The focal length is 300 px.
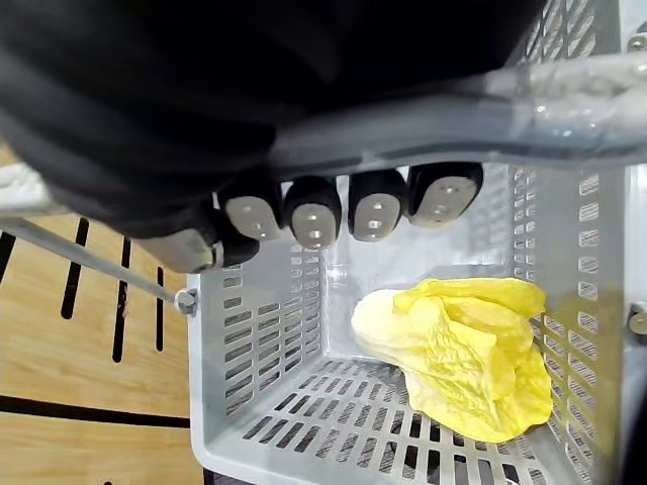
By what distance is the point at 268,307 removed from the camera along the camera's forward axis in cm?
29.7

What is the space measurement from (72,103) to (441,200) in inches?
3.04

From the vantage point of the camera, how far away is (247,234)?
91 mm

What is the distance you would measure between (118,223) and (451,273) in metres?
0.33

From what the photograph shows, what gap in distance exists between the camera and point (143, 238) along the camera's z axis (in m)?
0.08

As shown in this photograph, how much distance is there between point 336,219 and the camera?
0.09m

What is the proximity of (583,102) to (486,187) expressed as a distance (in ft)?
0.97

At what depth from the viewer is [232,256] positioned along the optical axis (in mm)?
100

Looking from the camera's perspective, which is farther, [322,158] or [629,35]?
[629,35]

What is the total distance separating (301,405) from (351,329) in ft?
0.41

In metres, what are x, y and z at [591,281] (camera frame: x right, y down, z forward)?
(0.130, 0.013, 0.143)

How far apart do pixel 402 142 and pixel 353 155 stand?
0.42 inches

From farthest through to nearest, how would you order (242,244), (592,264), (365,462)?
(365,462) → (592,264) → (242,244)

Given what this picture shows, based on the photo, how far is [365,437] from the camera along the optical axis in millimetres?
235

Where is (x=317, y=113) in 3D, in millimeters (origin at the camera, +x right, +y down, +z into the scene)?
(1, -30, 64)

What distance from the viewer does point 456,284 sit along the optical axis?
266mm

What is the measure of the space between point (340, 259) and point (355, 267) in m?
0.02

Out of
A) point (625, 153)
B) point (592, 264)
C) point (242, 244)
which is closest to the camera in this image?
point (625, 153)

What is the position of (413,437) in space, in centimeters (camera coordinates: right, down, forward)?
(7.4, 13.6, 22.8)

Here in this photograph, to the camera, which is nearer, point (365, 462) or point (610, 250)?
point (610, 250)

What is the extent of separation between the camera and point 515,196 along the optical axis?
0.29m

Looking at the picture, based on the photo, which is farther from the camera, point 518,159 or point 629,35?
point 629,35

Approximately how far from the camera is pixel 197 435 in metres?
0.23
